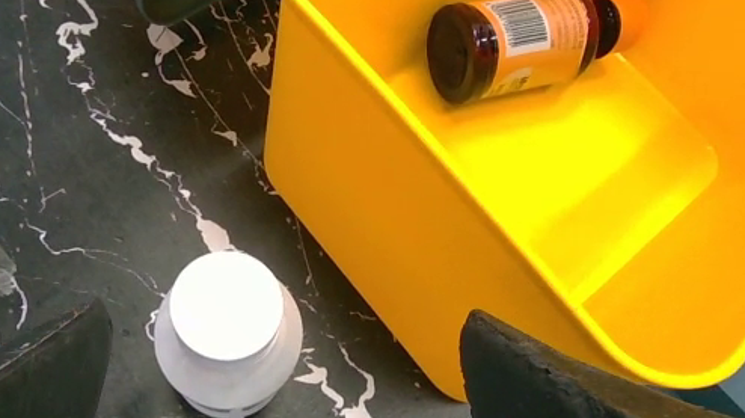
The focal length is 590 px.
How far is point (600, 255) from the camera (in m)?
0.273
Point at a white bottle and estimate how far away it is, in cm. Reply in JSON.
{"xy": [228, 335], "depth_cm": 14.6}
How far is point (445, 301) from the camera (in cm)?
18.3
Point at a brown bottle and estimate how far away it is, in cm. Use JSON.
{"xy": [492, 49], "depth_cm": 25.4}
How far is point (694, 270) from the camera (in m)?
0.210
